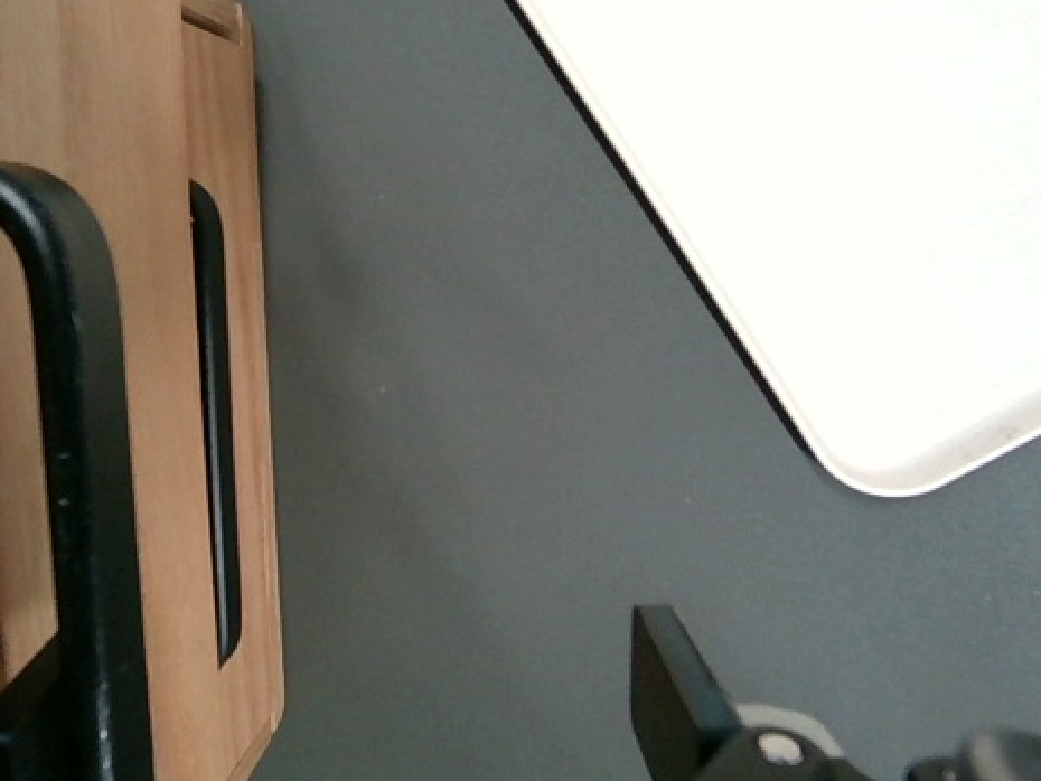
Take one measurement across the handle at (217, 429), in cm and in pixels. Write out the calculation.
Physical size ≈ 15.6 cm
Endpoints: (205, 188), (229, 657)
Size in the image = √((229 − 205)² + (657 − 188)²) = 470 px
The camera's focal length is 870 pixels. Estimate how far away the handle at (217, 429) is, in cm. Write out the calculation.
Distance from the camera = focal length × physical size ÷ size in the image = 870 × 15.6 ÷ 470 = 28.9 cm
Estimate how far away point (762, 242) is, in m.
0.358
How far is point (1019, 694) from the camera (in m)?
0.367
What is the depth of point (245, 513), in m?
0.380
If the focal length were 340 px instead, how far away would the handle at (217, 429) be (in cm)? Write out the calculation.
Distance from the camera = focal length × physical size ÷ size in the image = 340 × 15.6 ÷ 470 = 11.3 cm
